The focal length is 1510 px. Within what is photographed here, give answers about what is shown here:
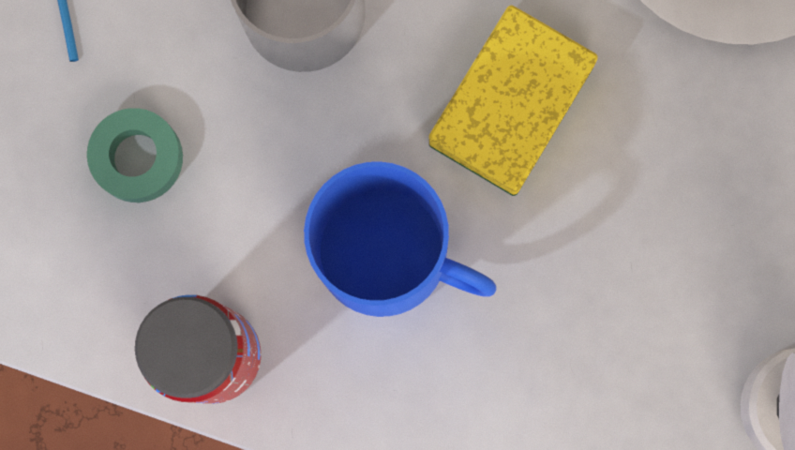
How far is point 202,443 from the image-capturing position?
167.6cm

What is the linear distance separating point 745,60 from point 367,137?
0.863 feet

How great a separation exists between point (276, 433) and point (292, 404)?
0.072 ft

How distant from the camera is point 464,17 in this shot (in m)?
1.03

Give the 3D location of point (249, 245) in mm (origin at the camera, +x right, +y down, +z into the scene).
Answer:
(-100, 14, 1017)

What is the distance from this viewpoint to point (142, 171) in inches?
40.33

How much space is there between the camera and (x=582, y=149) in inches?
40.17

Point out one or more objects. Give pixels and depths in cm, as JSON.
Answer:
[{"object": "mug", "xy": [383, 241], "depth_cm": 101.1}]

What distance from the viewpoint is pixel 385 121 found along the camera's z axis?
3.364 ft

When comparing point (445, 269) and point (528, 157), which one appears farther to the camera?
point (528, 157)

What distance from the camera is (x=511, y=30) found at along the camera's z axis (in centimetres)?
100.3

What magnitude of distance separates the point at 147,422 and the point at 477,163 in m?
0.81

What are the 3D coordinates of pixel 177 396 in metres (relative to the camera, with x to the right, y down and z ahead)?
(-0.129, 0.100, 0.883)

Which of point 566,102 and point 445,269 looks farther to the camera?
point 566,102

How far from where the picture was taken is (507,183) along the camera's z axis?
991 millimetres

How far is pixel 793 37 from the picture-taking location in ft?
3.37

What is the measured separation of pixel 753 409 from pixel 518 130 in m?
0.23
